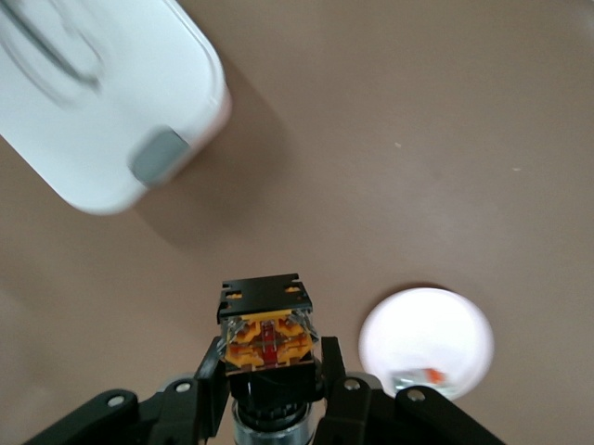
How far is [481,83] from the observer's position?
19.07 inches

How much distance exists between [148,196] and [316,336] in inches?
19.09

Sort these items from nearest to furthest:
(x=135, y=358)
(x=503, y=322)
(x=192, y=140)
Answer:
(x=192, y=140), (x=503, y=322), (x=135, y=358)

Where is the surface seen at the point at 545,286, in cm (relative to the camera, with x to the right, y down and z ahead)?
(35.9, 9.2, 51.9)

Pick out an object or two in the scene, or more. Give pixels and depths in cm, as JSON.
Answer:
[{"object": "switch", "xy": [266, 335], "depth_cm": 13.0}]

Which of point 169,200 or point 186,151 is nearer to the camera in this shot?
point 186,151

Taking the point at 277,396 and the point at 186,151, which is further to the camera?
the point at 186,151

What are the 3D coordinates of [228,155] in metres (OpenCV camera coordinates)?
(-0.104, -0.101, 0.530)

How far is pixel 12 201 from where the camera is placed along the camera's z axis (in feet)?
1.874

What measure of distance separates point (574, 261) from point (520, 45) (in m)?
0.311

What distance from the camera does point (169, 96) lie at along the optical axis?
371mm

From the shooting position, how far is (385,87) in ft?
1.628

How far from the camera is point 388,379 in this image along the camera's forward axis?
0.553 metres

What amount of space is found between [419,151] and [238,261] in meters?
0.313

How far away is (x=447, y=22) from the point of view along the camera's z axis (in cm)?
47.6

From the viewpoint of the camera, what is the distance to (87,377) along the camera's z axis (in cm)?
60.9

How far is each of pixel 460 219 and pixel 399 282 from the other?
0.127 metres

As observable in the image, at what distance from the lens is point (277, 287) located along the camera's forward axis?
0.148m
